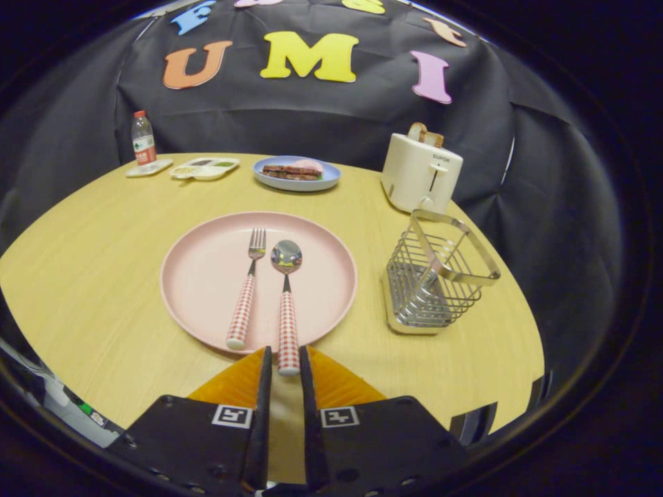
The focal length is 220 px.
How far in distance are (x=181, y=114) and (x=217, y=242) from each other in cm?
82.0

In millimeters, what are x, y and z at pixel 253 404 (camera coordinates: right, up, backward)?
(-29, -77, -68)

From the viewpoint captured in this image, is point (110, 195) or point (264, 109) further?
point (264, 109)

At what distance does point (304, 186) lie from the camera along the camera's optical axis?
41.1 centimetres

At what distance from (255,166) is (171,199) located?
0.685 feet

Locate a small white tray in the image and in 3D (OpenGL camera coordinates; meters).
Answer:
(204, 168), at (-0.300, 0.231, -0.445)

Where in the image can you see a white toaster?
[420, 172]

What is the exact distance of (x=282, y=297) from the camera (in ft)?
0.638

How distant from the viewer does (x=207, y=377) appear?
0.397ft

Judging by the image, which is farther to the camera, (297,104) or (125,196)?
(297,104)

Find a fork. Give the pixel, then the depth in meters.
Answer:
[246, 293], 0.181 meters

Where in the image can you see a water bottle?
(143, 140)

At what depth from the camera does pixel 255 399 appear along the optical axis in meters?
0.072

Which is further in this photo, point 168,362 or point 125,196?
point 125,196

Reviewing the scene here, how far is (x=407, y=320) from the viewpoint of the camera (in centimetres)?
19.1

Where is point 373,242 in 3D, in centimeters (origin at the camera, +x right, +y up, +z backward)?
(6.3, 1.0, -32.9)

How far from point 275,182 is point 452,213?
1.449 ft

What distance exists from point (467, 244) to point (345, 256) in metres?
0.308

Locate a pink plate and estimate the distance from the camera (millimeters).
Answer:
[199,276], 198 millimeters

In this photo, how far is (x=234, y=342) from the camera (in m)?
0.128

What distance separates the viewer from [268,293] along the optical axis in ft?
0.673

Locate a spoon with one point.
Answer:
(286,304)

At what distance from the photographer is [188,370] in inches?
4.72
